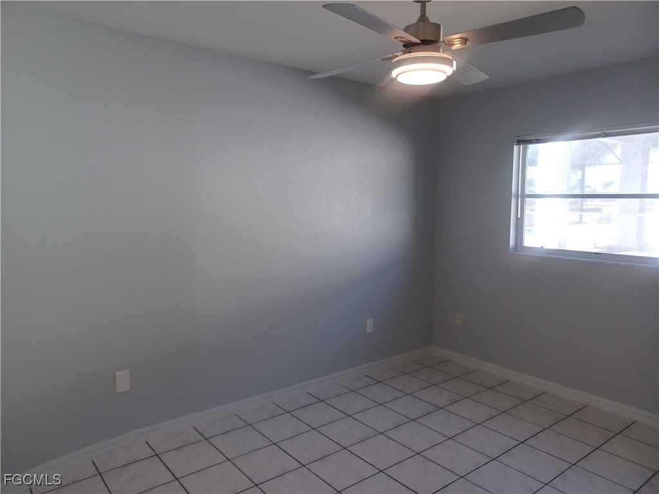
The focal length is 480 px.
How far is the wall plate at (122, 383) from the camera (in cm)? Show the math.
Edges: (122, 370), (122, 392)
Real size ≈ 13.0 cm
Size in pixels = 392 - 370 = 22 px
Depth = focal length * real size / size in pixels = 480 * 13.0 / 22 = 283.6 cm
